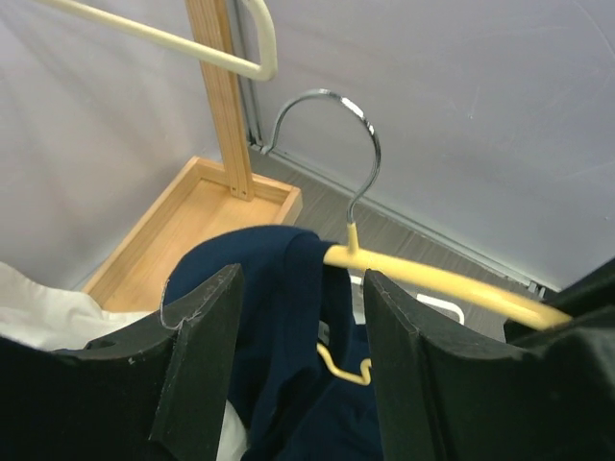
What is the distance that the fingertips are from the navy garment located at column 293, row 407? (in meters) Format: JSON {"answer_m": 0.169}
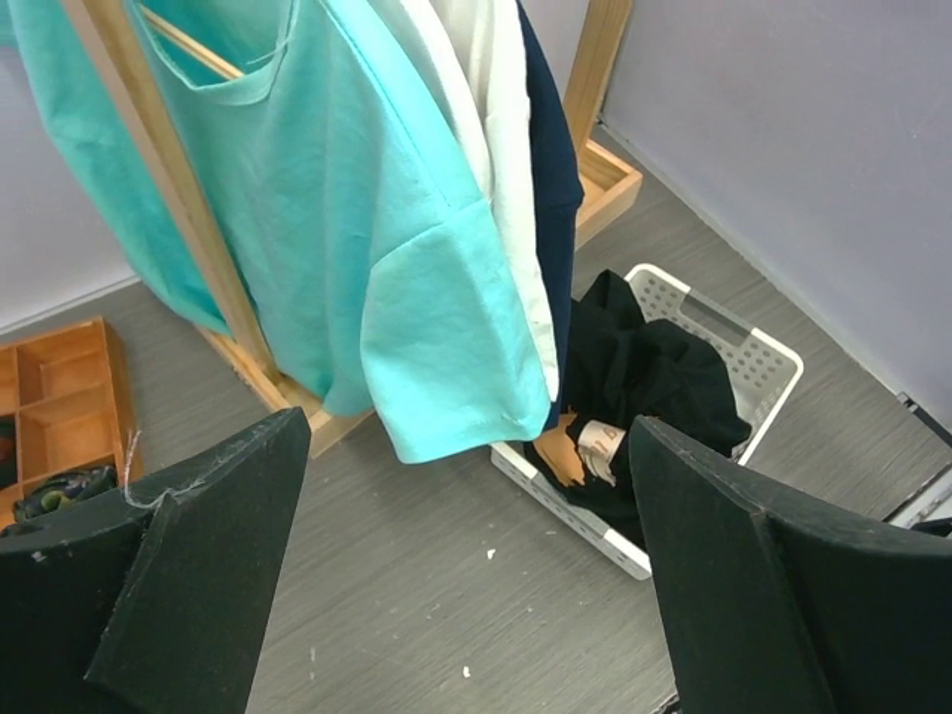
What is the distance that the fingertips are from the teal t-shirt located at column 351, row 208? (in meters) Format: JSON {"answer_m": 0.201}
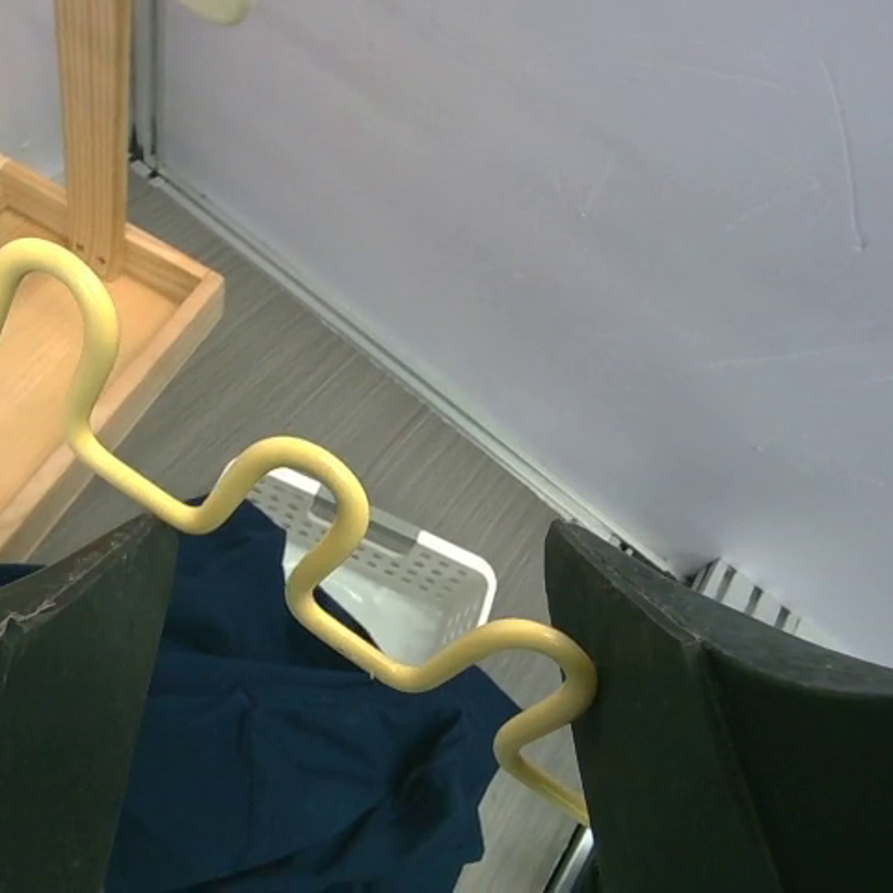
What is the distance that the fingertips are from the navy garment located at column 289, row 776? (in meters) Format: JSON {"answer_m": 0.243}
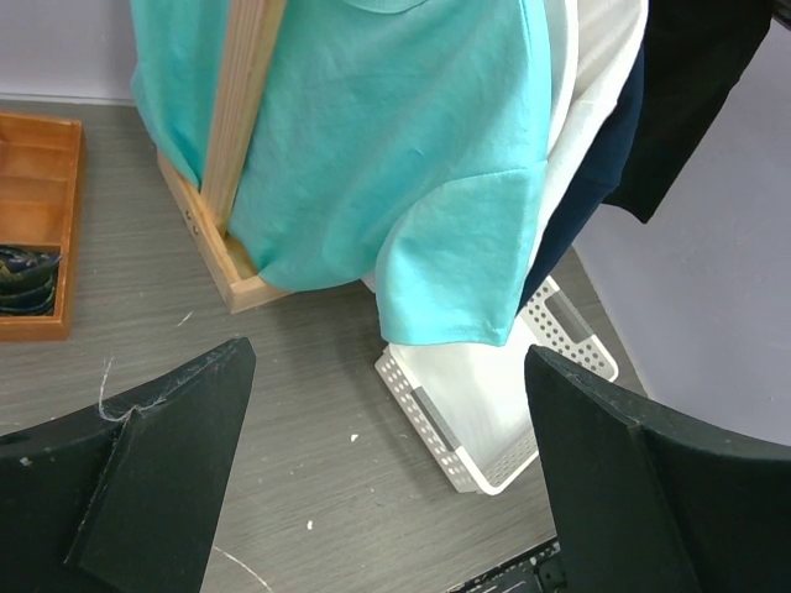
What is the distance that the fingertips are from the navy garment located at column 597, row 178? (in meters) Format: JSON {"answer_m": 0.274}
